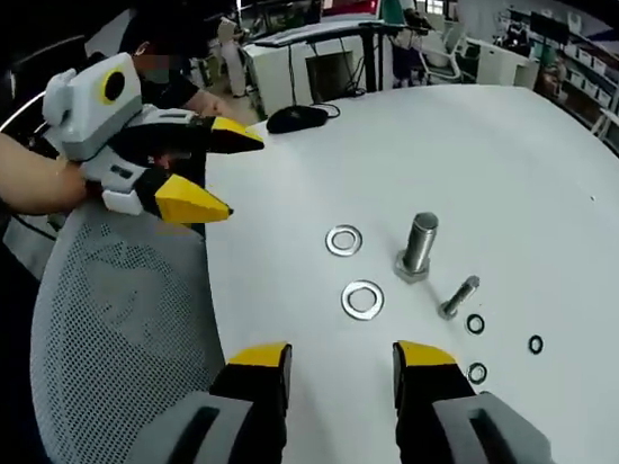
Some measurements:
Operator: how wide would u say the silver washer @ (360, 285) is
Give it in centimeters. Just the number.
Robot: 3.6
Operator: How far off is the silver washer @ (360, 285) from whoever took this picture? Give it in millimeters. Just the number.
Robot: 205
